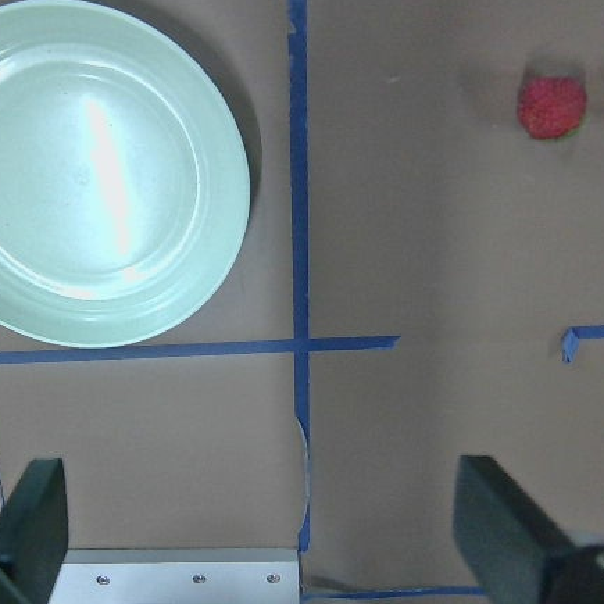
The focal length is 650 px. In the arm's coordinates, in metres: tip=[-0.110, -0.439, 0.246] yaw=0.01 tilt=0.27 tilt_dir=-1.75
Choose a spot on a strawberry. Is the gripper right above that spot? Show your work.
Strawberry: pixel (551, 104)
Going straight down, the gripper lands at: (260, 190)
Offset right in the picture ≈ 0.143 m
Offset up in the picture ≈ 0.052 m
Picture right, in the arm's axes = (cos(yaw), sin(yaw)) = (cos(0.01), sin(0.01)) = (1.000, 0.010)
Picture up, in the arm's axes = (-sin(yaw), cos(yaw)) = (-0.010, 1.000)
Move = offset right × picture right + offset up × picture up = 0.143 × (1.000, 0.010) + 0.052 × (-0.010, 1.000) = (0.142, 0.053) m
Target = tip + move = (-0.110, -0.439) + (0.142, 0.053) = (0.032, -0.386) m
Length of the move = √(0.142² + 0.053²) = 0.152 m
Lined up (within 0.02 m)? 0.152 ≥ 0.02, so no
